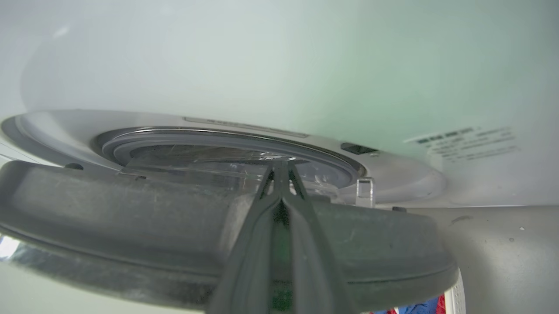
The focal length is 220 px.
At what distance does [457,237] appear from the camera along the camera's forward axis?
0.462 meters

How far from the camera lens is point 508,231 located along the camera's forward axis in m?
0.393

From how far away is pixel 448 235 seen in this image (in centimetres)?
47.5

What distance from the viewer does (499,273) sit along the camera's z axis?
0.388 meters

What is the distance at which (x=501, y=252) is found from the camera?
39.4 cm

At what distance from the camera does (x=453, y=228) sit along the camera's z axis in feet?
1.542

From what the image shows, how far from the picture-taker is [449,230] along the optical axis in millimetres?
477
